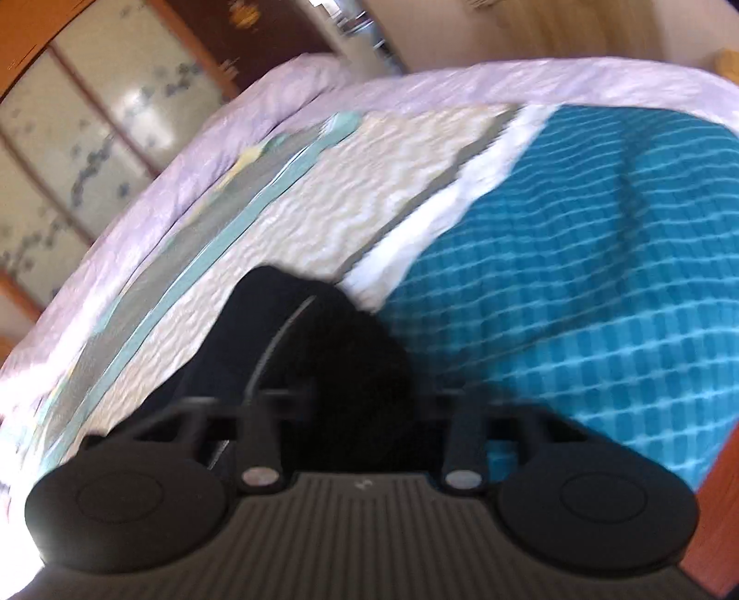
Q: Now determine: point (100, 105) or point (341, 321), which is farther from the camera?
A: Point (100, 105).
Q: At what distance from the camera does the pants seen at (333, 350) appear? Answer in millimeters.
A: 152 mm.
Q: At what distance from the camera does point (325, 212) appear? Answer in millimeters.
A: 339 mm.
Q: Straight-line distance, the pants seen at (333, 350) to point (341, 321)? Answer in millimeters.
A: 17 mm.
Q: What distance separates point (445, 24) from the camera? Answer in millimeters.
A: 1251 mm.
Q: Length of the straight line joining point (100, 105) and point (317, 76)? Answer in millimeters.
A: 1684 mm.
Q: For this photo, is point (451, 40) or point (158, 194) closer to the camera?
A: Point (158, 194).
